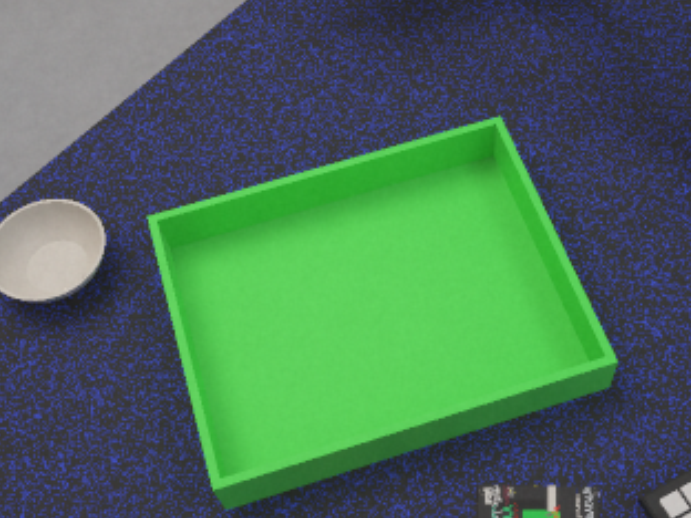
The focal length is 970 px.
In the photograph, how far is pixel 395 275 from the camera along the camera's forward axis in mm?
834

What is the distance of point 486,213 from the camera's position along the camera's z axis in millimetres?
860

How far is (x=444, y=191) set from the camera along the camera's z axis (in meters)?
0.877

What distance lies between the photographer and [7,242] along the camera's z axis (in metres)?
0.871

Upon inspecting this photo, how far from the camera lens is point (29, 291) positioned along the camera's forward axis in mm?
857

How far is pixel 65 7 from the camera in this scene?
2122mm

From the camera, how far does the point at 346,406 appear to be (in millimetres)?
773

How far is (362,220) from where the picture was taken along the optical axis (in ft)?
2.850

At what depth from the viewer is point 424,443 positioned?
746 millimetres
